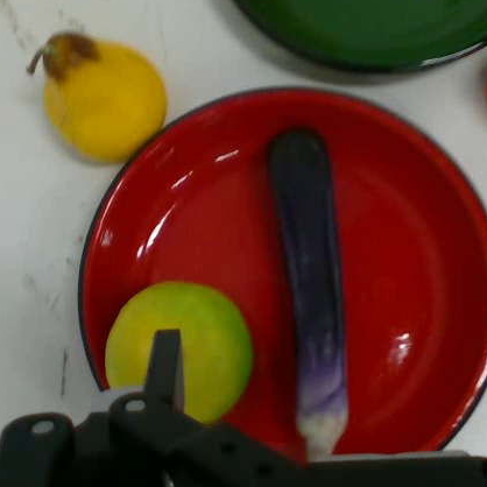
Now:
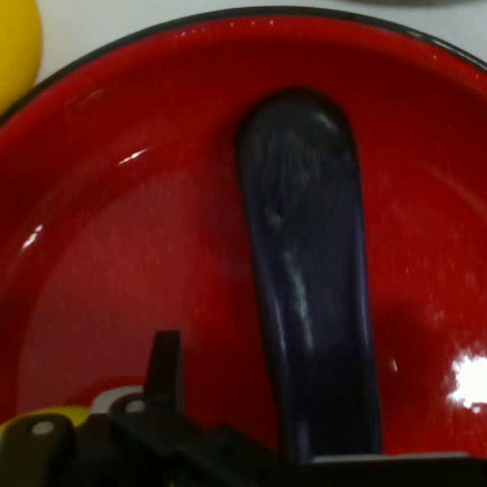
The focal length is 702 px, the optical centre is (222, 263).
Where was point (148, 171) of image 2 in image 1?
[220, 173]
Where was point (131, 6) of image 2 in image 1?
[211, 88]
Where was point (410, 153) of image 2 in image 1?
[362, 161]
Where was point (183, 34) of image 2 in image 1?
[237, 101]
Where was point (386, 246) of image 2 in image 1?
[349, 212]
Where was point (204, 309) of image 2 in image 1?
[250, 247]
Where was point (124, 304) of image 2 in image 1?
[206, 245]
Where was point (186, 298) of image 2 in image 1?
[240, 242]
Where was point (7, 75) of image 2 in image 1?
[150, 123]
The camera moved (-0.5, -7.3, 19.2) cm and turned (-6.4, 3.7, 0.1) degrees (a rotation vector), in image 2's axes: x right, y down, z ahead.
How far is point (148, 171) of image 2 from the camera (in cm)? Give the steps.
Match in image 1: (220, 173)
Lens distortion: small
With the camera's turn undone = (220, 173) rotated by (6.4, -3.7, -0.1) degrees = (174, 92)
Parallax in y = 92 - 171 = -79 px
Pixels from centre = 92 - 263 = -171 px
Depth = (focal length * move down - pixels from centre * move ahead) / parallax = (702 * (-7.3) - (-171) * 19.2) / (-79) = (-5124.6 - (-3283.2)) / (-79) = -1841.4 / (-79) = 23.3 cm
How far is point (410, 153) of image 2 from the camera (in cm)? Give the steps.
Match in image 1: (362, 161)
Lens distortion: small
With the camera's turn undone = (362, 161) rotated by (6.4, -3.7, -0.1) degrees = (318, 81)
Parallax in x = 318 - 410 = -92 px
Pixels from centre = 318 - 222 = 96 px
Depth = (focal length * move right - pixels from centre * move ahead) / parallax = (702 * (-0.5) - 96 * 19.2) / (-92) = (-351 - 1843.2) / (-92) = -2194.2 / (-92) = 23.8 cm
